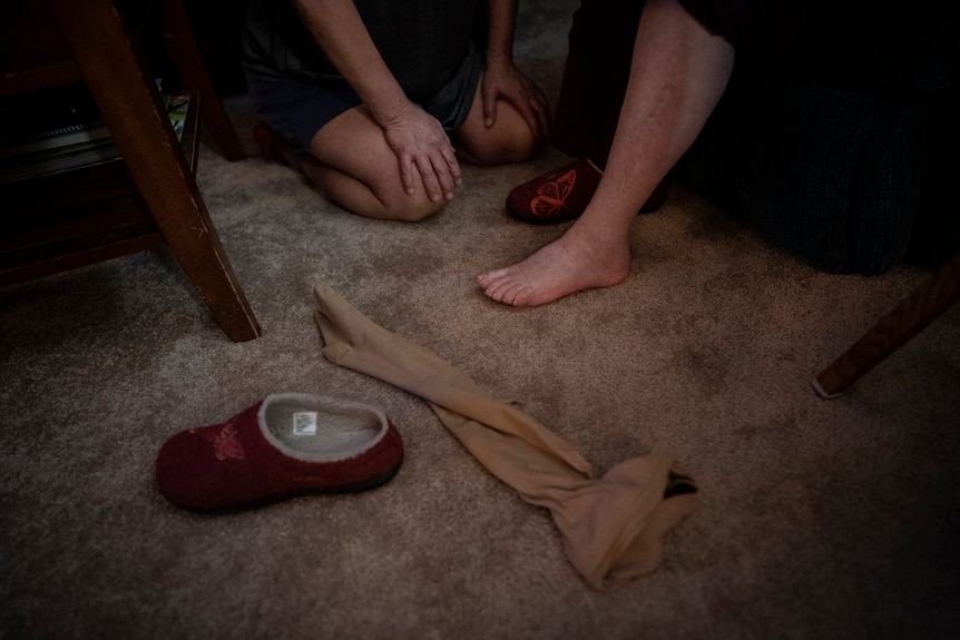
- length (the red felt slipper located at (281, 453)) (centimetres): 25.3
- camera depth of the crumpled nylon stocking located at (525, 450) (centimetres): 72.5
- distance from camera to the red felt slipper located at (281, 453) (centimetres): 67.9
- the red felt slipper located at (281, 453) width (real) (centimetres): 10.5
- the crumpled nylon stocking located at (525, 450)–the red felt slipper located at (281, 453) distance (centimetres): 25.4
